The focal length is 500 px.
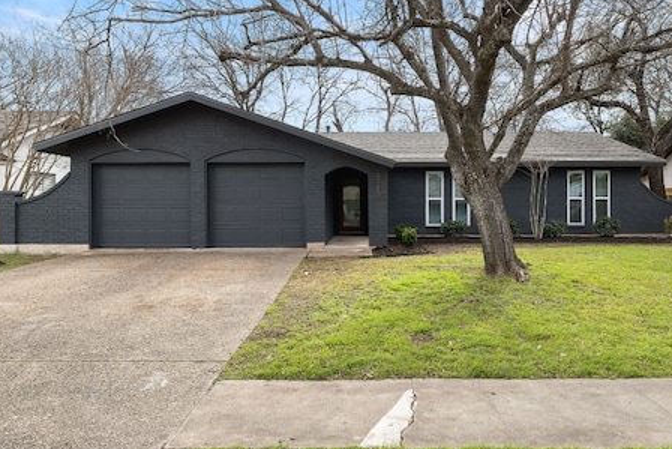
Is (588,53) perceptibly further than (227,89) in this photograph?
No

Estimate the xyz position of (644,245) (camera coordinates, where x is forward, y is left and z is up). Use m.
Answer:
(13.64, -8.47, -0.58)

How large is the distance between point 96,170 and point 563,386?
12814mm

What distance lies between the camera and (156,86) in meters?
23.1

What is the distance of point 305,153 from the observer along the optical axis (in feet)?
43.9

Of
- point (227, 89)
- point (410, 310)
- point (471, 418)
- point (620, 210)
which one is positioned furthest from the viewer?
point (227, 89)

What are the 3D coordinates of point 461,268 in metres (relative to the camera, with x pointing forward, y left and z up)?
(9.51, -2.39, -0.83)

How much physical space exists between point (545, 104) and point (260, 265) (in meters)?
6.54

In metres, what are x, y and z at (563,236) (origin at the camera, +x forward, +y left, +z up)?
(16.06, -7.34, -0.39)

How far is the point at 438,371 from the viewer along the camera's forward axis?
15.5 ft

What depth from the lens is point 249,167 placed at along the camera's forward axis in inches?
539

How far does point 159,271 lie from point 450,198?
31.8ft

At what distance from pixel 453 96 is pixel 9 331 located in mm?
7243

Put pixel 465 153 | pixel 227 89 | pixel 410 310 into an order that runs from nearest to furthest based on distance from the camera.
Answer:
pixel 410 310 < pixel 465 153 < pixel 227 89

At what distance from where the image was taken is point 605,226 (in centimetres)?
1575

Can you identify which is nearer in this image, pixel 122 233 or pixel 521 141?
pixel 521 141

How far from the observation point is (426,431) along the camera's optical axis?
11.5ft

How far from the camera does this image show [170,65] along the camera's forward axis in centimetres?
2192

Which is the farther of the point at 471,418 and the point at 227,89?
the point at 227,89

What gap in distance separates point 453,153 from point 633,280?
3761 millimetres

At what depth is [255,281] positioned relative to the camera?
9229 mm

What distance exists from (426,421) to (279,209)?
10.4m

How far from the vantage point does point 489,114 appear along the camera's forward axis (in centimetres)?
1557
